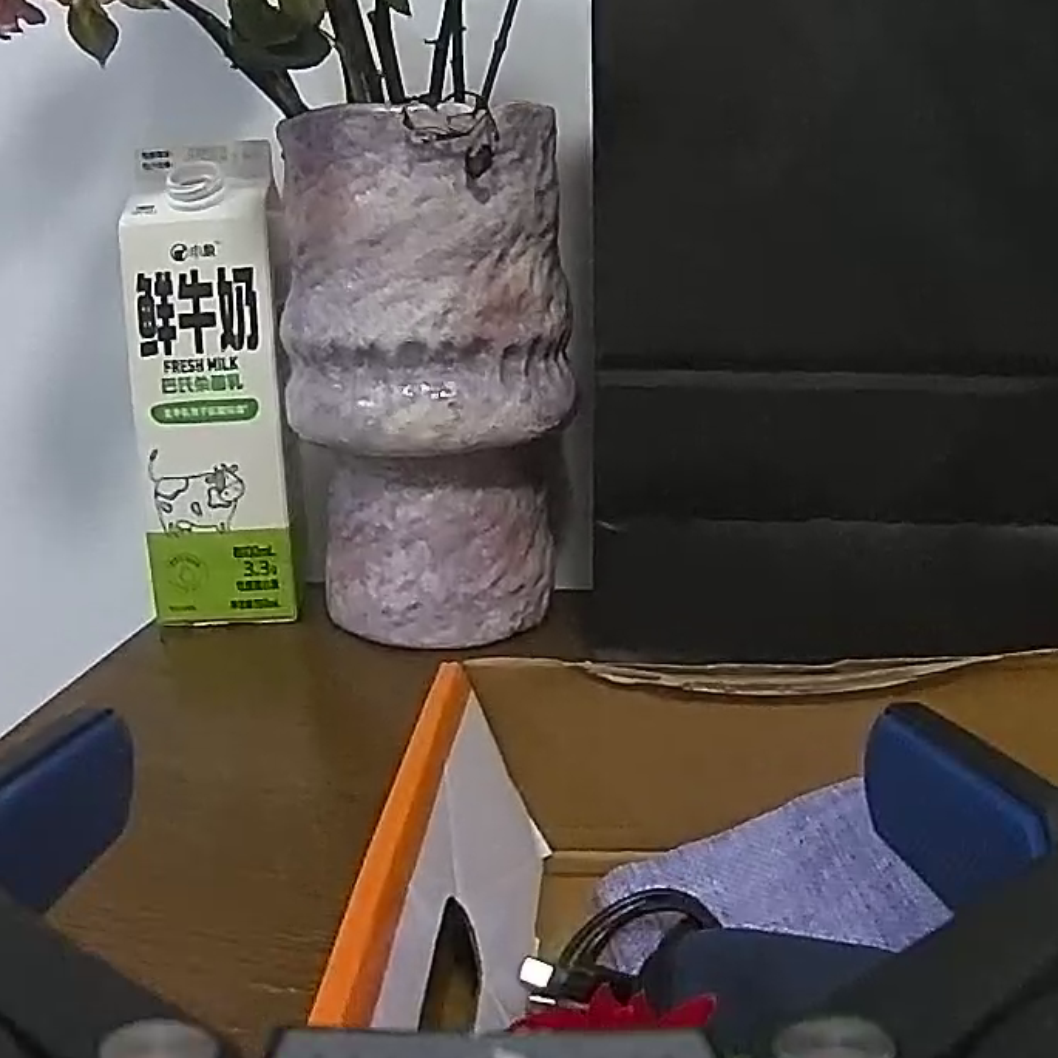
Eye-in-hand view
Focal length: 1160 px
**Question:** If only the left half of the picture were kept, would the tall black paper bag at <891, 145> be cropped out?
**Answer:** Yes

**Question:** Is the right half of the image free of the tall black paper bag at <891, 145>?
**Answer:** No

